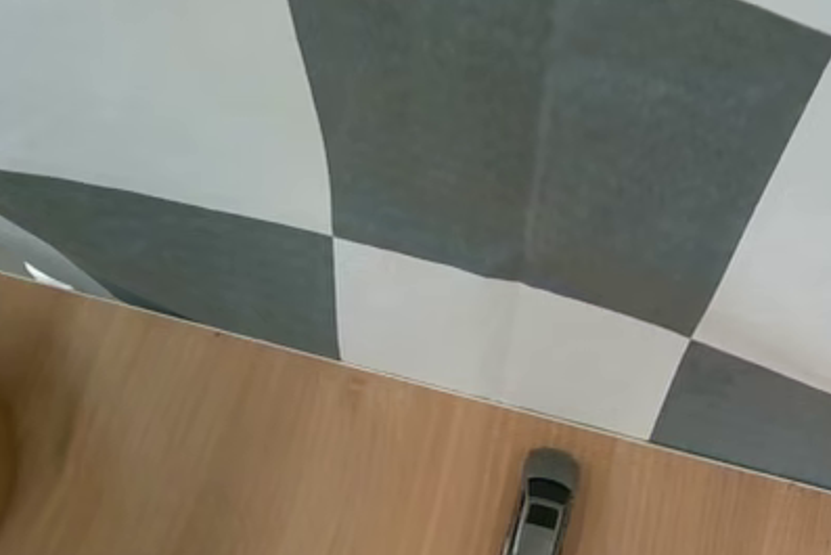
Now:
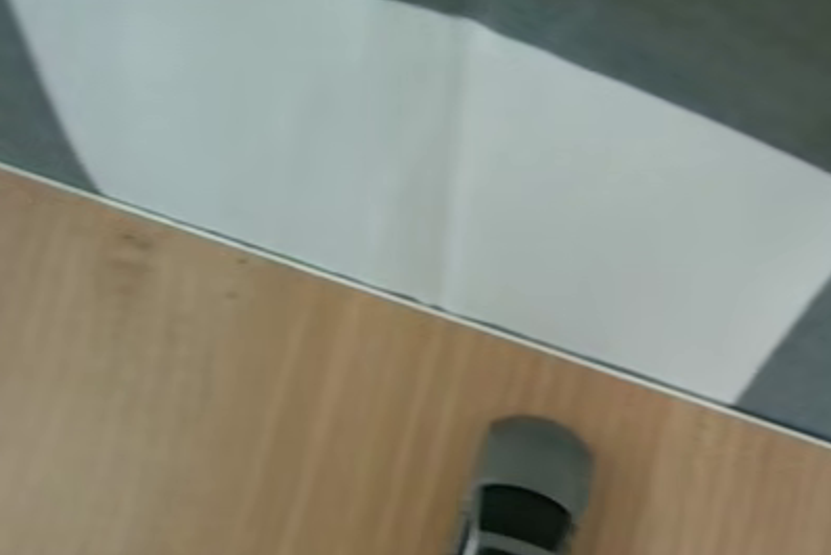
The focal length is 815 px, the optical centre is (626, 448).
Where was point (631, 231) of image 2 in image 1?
[588, 357]
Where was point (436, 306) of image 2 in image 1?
[499, 401]
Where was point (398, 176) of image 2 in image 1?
[486, 342]
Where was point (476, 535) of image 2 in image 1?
[527, 498]
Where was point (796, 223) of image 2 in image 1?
[654, 347]
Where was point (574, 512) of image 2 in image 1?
[572, 490]
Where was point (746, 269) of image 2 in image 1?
[639, 369]
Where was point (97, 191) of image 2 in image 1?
[339, 359]
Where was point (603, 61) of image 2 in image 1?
[571, 294]
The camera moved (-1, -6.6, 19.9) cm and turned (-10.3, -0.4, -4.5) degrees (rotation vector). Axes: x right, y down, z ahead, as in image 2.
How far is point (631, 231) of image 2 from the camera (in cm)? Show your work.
Match in image 1: (588, 357)
Lens distortion: small
Corrected for the turn = (588, 357) rotated by (10.3, 0.4, 4.5) degrees = (606, 202)
Shift in y = 202 − 231 = -29 px
Pixels from centre = 202 − 448 = -246 px
Depth = (focal length × move down − pixels from centre × move ahead) ÷ shift = (815 × (-6.6) − (-246) × 19.9) ÷ (-29) = (-5379 − (-4895.4)) ÷ (-29) = -483.6 ÷ (-29) = 16.7 cm
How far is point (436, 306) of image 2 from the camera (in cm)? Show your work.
Match in image 1: (499, 401)
Lens distortion: small
Corrected for the turn = (499, 401) rotated by (10.3, 0.4, 4.5) degrees = (511, 241)
Shift in x = 511 − 436 = 75 px
Pixels from centre = 511 − 626 = -115 px
Depth = (focal length × move right − pixels from centre × move ahead) ÷ shift = (815 × (-1) − (-115) × 19.9) ÷ 75 = (-815 − (-2288.5)) ÷ 75 = 1473.5 ÷ 75 = 19.6 cm
